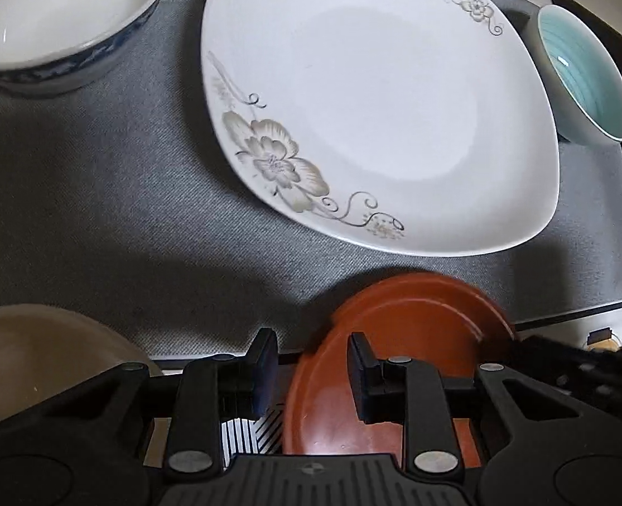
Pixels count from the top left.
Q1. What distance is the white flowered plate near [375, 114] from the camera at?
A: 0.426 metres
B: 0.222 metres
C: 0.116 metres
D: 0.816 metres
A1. B: 0.222 metres

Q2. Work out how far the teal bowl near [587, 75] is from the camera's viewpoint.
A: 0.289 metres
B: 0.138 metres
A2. A: 0.289 metres

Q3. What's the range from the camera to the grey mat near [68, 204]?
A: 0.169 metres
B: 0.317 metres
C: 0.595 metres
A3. A: 0.169 metres

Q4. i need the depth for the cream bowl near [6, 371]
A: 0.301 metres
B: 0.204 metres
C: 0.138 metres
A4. C: 0.138 metres

